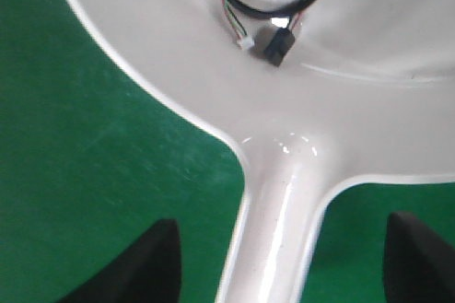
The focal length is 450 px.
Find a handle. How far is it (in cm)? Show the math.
Pixel: (289, 171)
Edge pixels: (229, 250), (308, 266)
Size in pixels = √((308 − 229)² + (266 − 250)²) = 81 px
True size ≈ 2.9 cm
Depth = focal length × true size / size in pixels = 450 × 2.9 / 81 = 16.1 cm
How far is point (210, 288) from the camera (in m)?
0.278
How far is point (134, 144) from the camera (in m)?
0.245
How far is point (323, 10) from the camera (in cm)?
19.4
